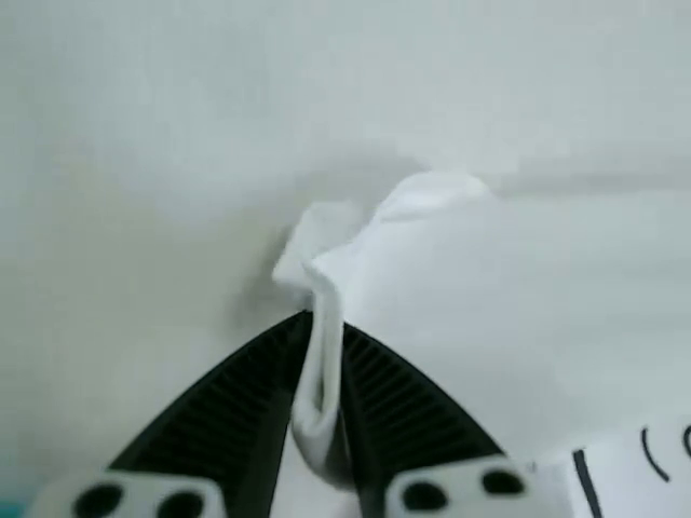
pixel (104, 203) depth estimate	0.169 meters
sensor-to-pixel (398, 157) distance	0.164 meters
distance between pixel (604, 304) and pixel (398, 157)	0.080 meters
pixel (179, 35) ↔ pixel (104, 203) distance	0.064 meters
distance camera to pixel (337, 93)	0.166 meters
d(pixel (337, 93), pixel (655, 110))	0.105 meters
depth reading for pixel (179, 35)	0.170 meters
